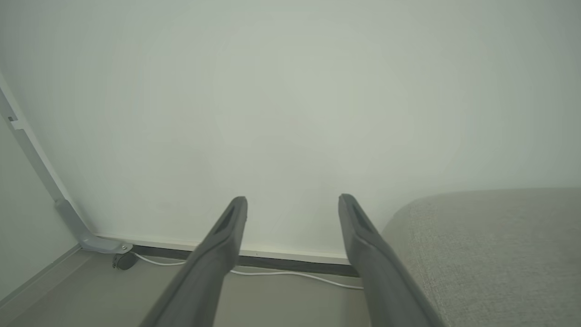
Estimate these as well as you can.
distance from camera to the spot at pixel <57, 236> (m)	0.70
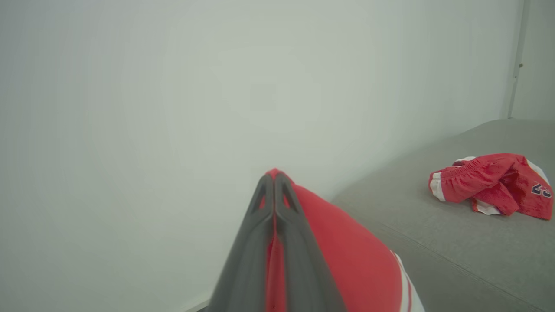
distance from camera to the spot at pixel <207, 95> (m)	0.51
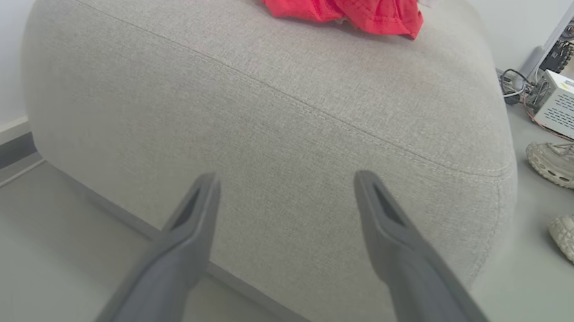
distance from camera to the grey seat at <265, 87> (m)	0.29
